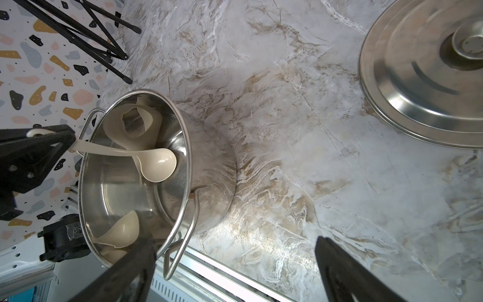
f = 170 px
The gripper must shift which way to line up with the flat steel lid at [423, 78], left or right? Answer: right
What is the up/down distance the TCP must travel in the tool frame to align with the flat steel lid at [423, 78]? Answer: up by 6 cm
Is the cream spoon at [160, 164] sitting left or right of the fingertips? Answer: left
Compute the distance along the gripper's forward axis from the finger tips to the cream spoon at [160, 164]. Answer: 31 cm
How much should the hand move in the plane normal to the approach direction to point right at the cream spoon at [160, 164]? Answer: left by 20 cm, down by 14 cm
